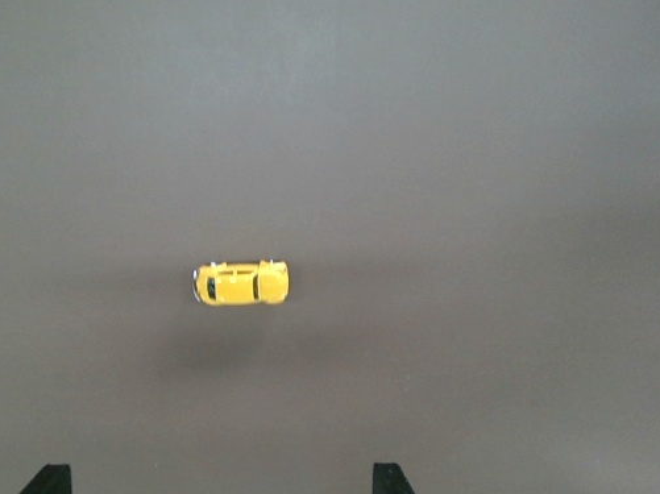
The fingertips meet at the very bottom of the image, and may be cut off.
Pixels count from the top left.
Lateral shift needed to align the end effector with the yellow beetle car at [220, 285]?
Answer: 2.9 centimeters to the left
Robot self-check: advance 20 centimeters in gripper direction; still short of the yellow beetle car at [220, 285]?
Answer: yep
